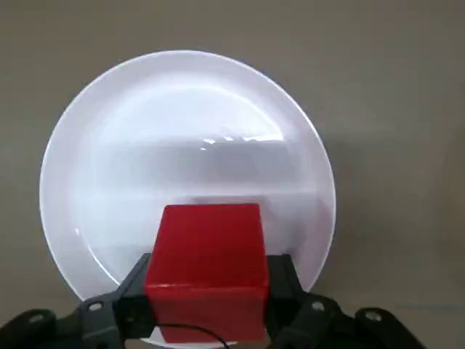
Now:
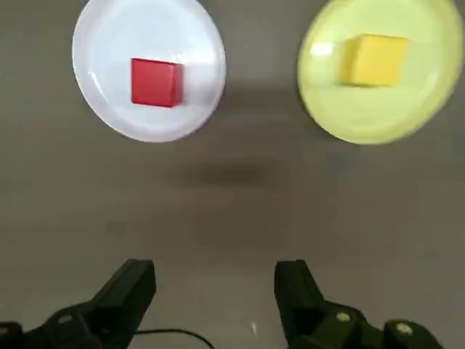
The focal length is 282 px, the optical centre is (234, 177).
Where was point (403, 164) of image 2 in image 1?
out of view
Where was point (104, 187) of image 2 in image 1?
out of view
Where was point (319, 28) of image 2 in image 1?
out of view
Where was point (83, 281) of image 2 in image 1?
out of view
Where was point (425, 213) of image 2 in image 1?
out of view
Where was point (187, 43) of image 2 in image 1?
[255, 163]
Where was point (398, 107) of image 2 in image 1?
out of view
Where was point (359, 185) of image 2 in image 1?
out of view
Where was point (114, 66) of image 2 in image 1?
[117, 202]
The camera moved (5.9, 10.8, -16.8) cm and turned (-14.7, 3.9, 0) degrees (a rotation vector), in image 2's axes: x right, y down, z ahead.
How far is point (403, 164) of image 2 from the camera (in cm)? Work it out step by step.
In image 1: out of view, so can't triangulate
Estimated depth: about 38.6 cm
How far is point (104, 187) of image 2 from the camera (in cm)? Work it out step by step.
In image 1: out of view, so can't triangulate
Estimated depth: about 41.2 cm
